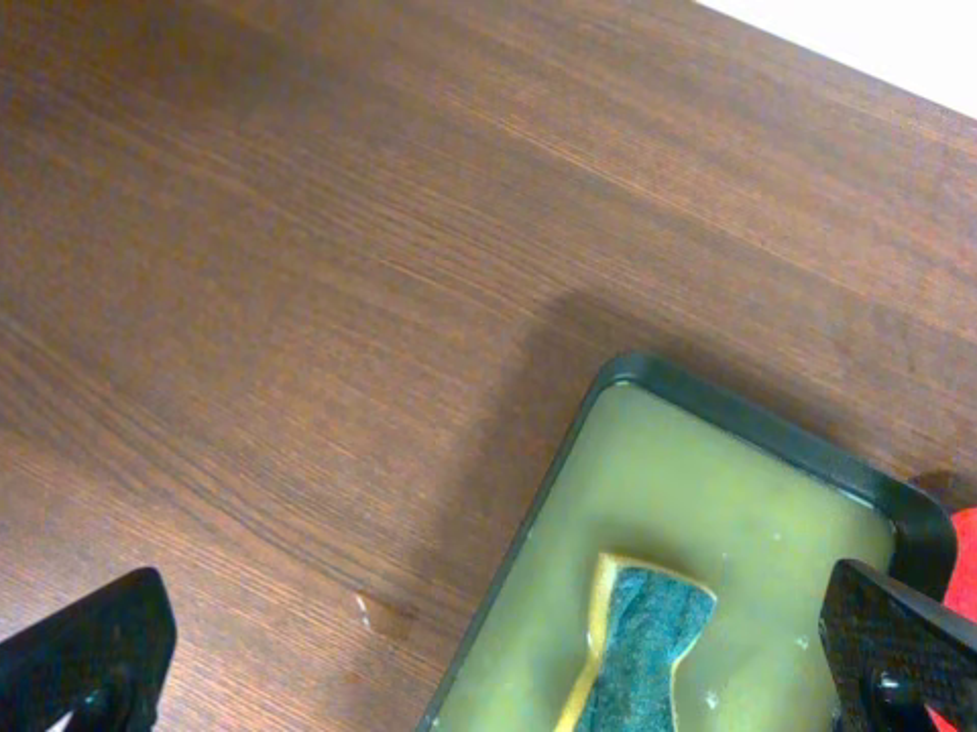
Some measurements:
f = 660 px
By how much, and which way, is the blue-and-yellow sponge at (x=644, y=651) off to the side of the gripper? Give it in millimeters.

68mm right.

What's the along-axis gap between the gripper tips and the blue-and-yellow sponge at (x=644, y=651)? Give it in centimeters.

15.4cm.

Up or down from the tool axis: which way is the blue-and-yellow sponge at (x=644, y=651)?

Down.

